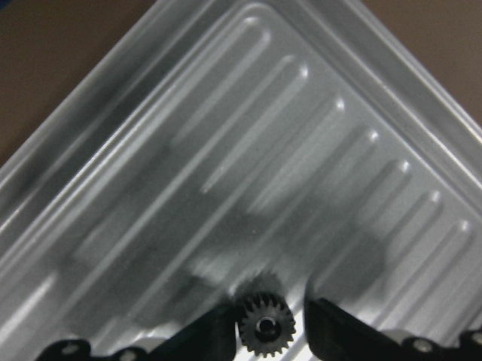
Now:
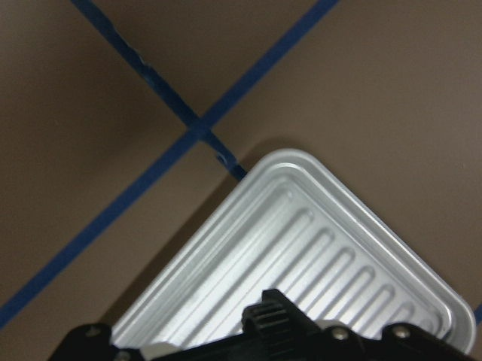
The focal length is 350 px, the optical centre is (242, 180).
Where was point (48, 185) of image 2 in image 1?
out of view
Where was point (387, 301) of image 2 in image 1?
[431, 219]
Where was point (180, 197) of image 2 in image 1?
[68, 29]
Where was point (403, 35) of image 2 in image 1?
out of view
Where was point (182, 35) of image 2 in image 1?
out of view
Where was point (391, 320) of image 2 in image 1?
[437, 251]
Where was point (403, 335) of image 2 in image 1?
on the gripper
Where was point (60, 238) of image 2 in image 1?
out of view
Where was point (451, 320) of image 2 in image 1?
out of view
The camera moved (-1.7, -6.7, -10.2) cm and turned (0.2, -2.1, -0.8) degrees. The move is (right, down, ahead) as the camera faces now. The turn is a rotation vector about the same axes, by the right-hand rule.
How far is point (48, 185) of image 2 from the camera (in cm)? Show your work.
In image 1: out of view, so can't triangulate
Depth ≈ 22.5 cm
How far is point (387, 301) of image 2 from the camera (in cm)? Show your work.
In image 1: (431, 219)
Lens distortion: small
Corrected for the turn = (431, 219) rotated by (-0.2, 2.1, 0.8) degrees = (447, 224)
Disparity in y = 224 - 301 = -77 px
Pixels from centre = 224 - 180 = 44 px
Depth = (focal length * move down - pixels from centre * move ahead) / disparity = (350 * (-6.7) - 44 * (-10.2)) / (-77) = (-2345 - (-448.8)) / (-77) = -1896.2 / (-77) = 24.6 cm
